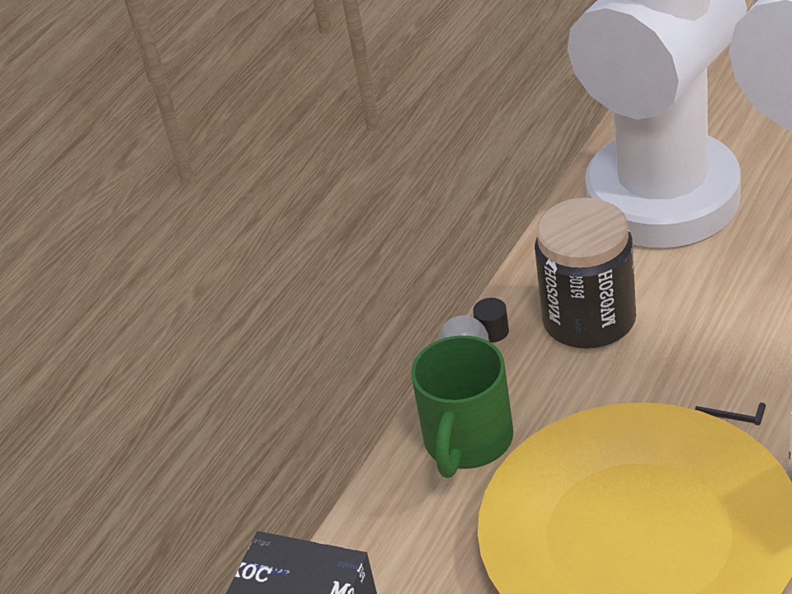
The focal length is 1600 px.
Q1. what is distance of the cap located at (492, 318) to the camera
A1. 134 centimeters

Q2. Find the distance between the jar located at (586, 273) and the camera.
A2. 128 centimeters

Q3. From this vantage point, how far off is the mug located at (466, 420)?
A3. 122 centimeters

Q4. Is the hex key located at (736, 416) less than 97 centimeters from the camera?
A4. Nope

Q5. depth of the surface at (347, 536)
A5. 123 centimeters

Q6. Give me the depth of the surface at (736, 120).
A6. 153 centimeters

